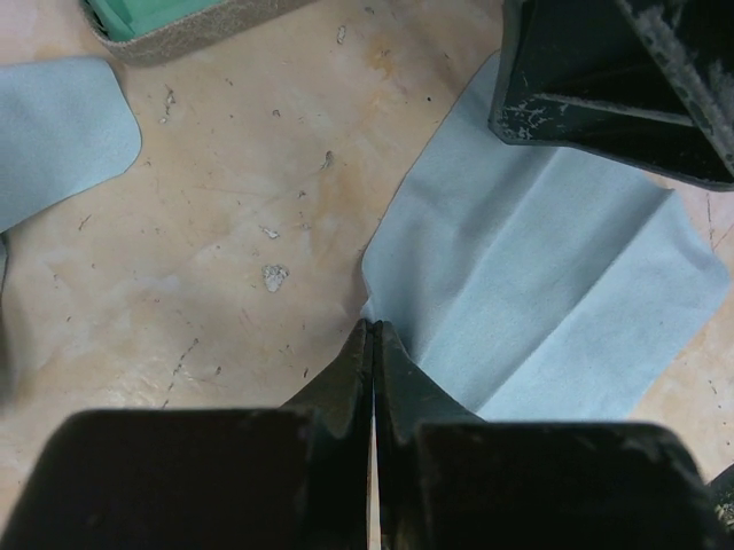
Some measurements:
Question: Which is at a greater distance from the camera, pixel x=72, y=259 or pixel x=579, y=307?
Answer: Pixel x=579, y=307.

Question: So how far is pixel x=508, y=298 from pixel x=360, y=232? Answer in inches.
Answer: 2.3 inches.

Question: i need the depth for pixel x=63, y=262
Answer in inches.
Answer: 5.5 inches.

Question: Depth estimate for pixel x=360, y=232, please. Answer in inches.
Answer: 6.0 inches.

